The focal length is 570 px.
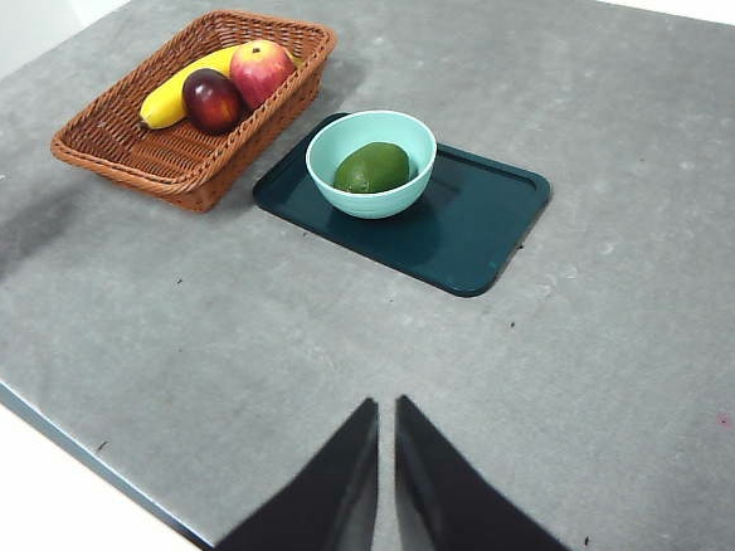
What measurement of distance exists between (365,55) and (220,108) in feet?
0.732

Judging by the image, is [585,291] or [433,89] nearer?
[585,291]

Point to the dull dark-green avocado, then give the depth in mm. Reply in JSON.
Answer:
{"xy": [371, 167], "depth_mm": 517}

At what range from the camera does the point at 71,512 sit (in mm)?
405

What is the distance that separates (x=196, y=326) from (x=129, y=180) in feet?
0.525

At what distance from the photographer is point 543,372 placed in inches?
16.92

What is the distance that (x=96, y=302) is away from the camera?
524 mm

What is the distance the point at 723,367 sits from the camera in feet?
1.362

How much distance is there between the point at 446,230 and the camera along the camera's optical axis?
1.729ft

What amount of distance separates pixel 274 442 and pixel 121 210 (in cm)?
32.2

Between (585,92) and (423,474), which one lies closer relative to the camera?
(423,474)

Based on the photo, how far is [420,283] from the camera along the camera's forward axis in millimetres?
497

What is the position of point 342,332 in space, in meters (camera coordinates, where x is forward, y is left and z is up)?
(0.473, 0.020, -0.048)

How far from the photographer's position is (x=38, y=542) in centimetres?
39.4

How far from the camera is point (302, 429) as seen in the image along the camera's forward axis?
1.391 feet

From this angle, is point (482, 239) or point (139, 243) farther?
point (139, 243)

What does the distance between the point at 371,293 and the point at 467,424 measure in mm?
143

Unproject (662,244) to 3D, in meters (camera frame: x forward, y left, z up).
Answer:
(0.493, -0.259, 0.027)
